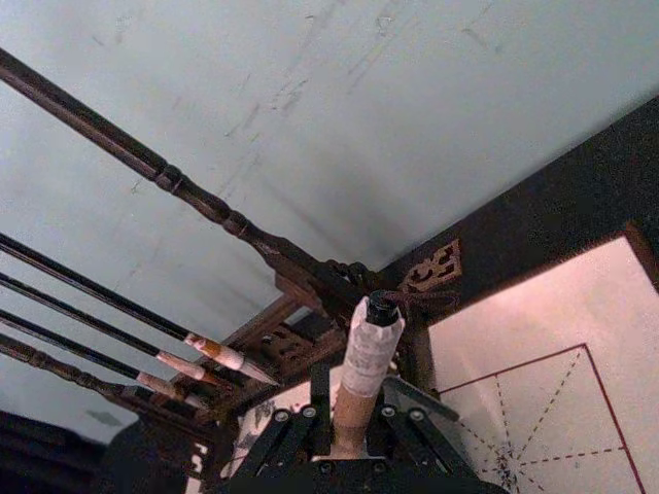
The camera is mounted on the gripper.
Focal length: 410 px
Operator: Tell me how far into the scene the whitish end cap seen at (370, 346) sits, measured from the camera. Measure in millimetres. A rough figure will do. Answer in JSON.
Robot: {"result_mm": 122}
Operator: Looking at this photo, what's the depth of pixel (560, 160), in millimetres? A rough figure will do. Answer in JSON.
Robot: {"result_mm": 286}
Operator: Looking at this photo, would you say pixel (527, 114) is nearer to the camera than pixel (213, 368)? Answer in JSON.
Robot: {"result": true}
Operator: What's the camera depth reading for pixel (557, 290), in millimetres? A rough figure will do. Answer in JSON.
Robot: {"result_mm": 231}
